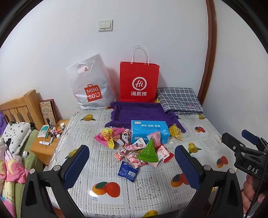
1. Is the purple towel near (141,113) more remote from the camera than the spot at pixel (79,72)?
Yep.
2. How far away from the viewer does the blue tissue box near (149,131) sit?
39 centimeters, roughly.
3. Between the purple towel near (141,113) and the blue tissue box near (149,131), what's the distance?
About 22 centimeters, straight-line.
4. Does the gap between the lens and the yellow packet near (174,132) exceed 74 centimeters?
Nope.
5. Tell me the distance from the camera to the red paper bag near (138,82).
Estimated at 57 centimeters.
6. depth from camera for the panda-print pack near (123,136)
Maybe 37 centimeters.
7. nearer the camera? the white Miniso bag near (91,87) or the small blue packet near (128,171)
The small blue packet is closer.
